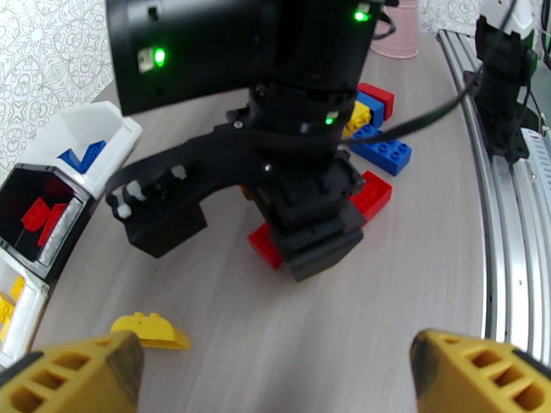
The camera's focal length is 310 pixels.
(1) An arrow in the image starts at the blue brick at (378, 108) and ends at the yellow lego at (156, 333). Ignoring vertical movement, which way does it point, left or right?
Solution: left
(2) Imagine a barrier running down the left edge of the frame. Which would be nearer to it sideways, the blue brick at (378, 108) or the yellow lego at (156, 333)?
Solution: the yellow lego
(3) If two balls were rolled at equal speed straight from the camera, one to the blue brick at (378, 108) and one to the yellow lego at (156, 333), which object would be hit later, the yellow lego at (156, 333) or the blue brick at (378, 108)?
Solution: the blue brick
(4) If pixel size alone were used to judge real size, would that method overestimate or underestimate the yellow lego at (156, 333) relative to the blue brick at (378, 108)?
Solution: overestimate
